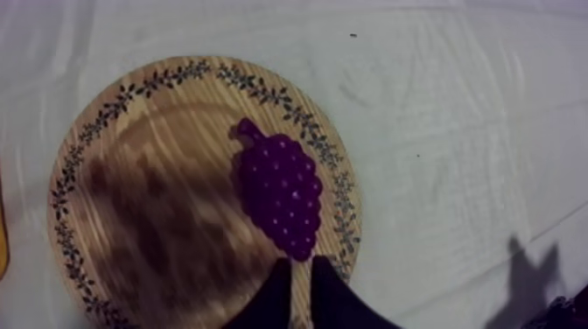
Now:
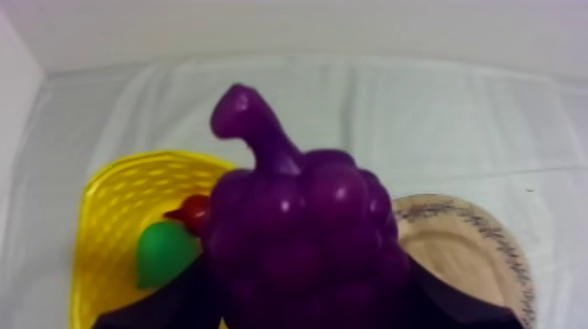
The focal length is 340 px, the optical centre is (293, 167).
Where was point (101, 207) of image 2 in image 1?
out of view
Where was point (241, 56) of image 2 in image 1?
out of view
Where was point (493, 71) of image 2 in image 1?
out of view
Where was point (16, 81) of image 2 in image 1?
out of view
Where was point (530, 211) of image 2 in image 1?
[327, 79]
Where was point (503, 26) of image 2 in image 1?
out of view
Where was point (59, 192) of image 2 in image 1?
out of view
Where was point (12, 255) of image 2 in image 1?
out of view
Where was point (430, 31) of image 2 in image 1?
out of view
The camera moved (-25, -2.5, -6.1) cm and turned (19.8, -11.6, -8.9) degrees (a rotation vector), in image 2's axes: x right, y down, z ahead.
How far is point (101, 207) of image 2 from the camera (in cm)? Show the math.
Match in image 1: out of view, so can't triangulate
Depth ≈ 30.9 cm
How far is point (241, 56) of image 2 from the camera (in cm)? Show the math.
Match in image 1: out of view, so can't triangulate
Depth ≈ 54.5 cm
